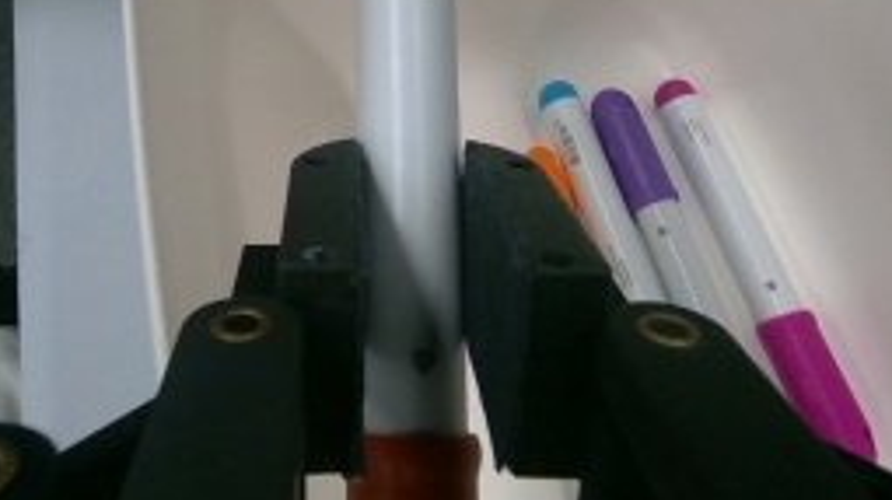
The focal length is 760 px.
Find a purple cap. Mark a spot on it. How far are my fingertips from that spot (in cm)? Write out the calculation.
Where the fingertips would meet: pixel (395, 191), depth ≈ 11.2 cm
Purple cap: pixel (641, 176), depth ≈ 25.6 cm
Forward = object depth - fingertip depth = 25.6 - 11.2 = 14.4 cm
Right of the fingertips ≈ 9.5 cm
Down from the fingertips ≈ 0.3 cm
Distance = √(forward² + right² + down²) = √(14.4² + 9.5² + 0.3²) = 17.3 cm
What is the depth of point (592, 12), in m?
0.28
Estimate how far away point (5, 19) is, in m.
1.24
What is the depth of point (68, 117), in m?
0.32
